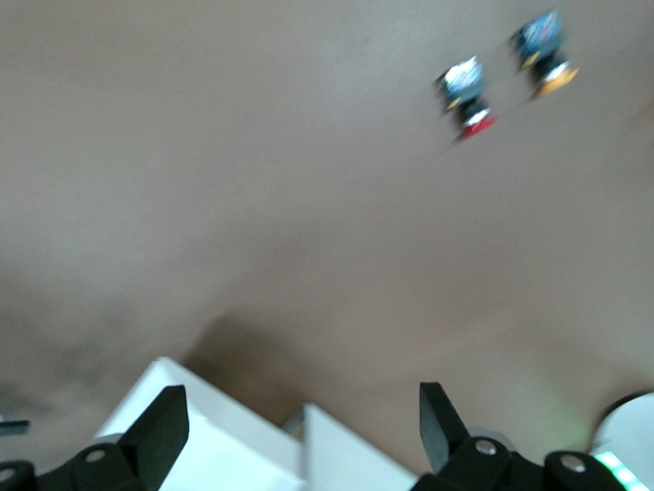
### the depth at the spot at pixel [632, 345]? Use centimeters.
The z-distance from the camera to the spot at pixel [632, 345] is 56.8 centimeters.

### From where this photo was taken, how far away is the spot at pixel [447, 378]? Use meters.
Along the camera's viewing axis, the spot at pixel [447, 378] is 0.561 meters out.

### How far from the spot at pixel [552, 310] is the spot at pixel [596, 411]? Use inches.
Straight-line distance, the spot at pixel [596, 411] to the spot at pixel [552, 310]: 7.6 inches.

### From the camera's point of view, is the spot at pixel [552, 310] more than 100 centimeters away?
No

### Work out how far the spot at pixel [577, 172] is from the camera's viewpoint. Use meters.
Measured from the camera, the spot at pixel [577, 172] is 0.500 meters away.

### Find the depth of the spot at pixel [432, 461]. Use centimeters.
Along the camera's viewing axis, the spot at pixel [432, 461] is 13.2 centimeters out.

